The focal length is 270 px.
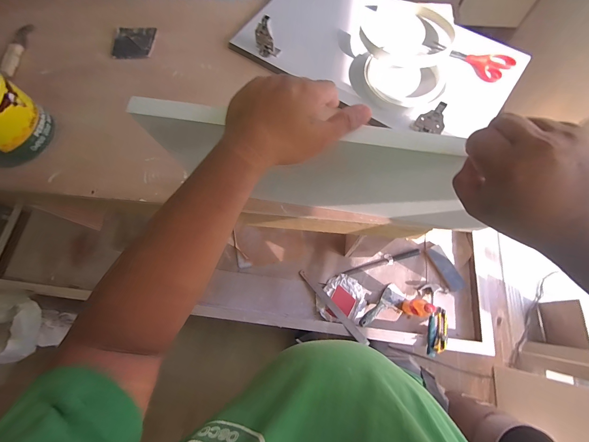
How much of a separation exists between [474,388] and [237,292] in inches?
44.21

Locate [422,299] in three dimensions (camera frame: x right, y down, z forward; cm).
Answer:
(46.3, 28.5, 96.1)

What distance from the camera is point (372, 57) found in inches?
22.97

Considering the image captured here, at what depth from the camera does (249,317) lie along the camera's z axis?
964 millimetres

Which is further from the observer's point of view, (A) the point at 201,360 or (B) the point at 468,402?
(A) the point at 201,360

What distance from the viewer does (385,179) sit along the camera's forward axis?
0.47 m

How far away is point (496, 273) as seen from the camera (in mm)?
1320

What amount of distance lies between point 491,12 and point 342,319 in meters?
1.74

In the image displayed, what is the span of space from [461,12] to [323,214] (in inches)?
64.06

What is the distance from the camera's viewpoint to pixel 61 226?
1068 millimetres

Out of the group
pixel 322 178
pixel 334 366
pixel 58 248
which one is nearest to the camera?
pixel 334 366

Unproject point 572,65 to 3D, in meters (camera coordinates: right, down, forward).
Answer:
(1.193, -0.669, 1.140)

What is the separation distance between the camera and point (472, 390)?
3.833 feet

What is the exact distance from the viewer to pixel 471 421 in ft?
3.09

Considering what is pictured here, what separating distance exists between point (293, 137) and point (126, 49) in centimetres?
68.3

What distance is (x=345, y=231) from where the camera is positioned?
23.14 inches

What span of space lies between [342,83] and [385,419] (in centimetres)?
60.7

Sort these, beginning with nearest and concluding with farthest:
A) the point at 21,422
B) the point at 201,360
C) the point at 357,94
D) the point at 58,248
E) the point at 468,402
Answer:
the point at 21,422
the point at 357,94
the point at 468,402
the point at 58,248
the point at 201,360

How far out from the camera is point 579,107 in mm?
1062

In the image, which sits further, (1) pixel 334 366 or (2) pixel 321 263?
(2) pixel 321 263

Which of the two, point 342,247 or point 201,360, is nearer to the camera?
point 342,247

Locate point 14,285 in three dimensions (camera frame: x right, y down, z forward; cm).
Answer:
(-109.4, 25.2, 103.4)

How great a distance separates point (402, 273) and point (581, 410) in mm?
803
